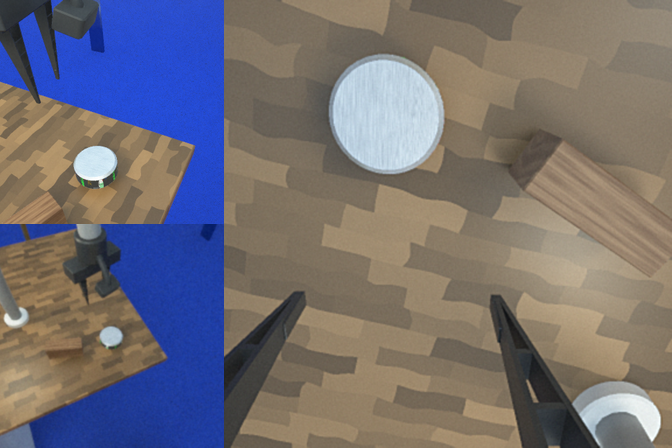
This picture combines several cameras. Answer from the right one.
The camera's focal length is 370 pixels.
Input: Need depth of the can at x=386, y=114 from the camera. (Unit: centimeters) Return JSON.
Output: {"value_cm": 26.9}
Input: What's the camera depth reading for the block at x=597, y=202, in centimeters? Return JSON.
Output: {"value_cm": 26.5}
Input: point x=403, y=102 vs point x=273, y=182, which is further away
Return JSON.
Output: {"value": "point x=273, y=182"}
